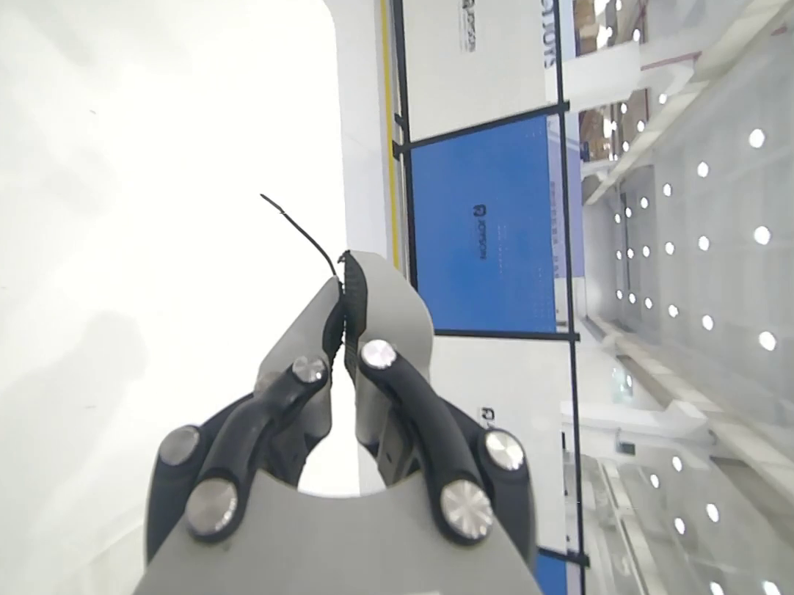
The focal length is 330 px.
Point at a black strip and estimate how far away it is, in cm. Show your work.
Location: (558, 108)
Opposite edges: (400, 151), (568, 105)
Size in pixels = sqrt((568 - 400)^2 + (151 - 105)^2) = 174 px
True size ≈ 91.4 cm
Distance = focal length * true size / size in pixels = 330 * 91.4 / 174 = 173.3 cm
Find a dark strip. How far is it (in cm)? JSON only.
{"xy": [565, 176], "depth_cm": 160.6}
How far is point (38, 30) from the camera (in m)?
0.218
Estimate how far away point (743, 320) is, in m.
3.604
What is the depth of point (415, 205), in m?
2.039
